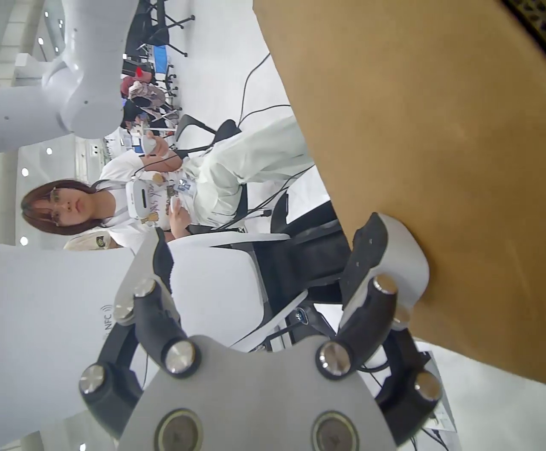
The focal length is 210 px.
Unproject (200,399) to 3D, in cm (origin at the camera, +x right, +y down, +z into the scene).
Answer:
(-1.5, 4.4, 4.6)

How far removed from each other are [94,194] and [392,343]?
1.00m

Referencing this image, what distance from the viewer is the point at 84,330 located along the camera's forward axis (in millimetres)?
219

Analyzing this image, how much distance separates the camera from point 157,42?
2795 millimetres

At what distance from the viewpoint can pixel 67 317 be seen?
0.713 ft

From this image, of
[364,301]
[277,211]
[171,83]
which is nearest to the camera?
[364,301]

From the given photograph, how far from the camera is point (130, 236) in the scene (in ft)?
2.67

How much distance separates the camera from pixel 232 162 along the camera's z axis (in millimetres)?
676

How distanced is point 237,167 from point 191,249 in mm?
403

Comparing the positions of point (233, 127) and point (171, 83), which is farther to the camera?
point (171, 83)

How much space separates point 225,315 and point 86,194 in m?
0.77

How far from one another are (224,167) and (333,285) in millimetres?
549

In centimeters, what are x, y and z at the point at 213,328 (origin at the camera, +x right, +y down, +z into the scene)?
(-8.1, 17.7, 31.9)

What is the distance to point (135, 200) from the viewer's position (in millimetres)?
755

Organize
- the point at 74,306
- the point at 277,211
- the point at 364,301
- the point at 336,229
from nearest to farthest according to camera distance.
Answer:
the point at 364,301, the point at 74,306, the point at 336,229, the point at 277,211

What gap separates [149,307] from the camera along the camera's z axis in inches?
2.67

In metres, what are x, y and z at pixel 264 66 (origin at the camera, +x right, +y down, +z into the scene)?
(0.003, -1.039, 1.360)

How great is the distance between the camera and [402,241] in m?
0.08

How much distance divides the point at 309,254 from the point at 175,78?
4.14 m

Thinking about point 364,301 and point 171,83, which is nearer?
point 364,301

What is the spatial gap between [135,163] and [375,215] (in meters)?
1.00

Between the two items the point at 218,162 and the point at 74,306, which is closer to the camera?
the point at 74,306

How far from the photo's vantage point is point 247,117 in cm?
162.4
